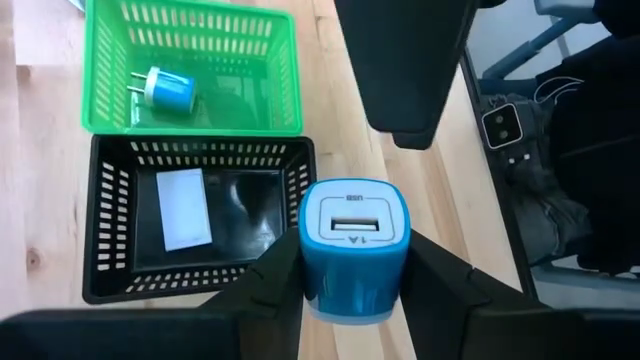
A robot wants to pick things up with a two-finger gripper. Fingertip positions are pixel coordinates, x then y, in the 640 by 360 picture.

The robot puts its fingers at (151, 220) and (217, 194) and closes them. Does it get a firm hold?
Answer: Yes

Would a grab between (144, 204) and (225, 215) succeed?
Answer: Yes

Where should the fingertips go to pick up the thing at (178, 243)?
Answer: [[148, 215], [219, 205]]

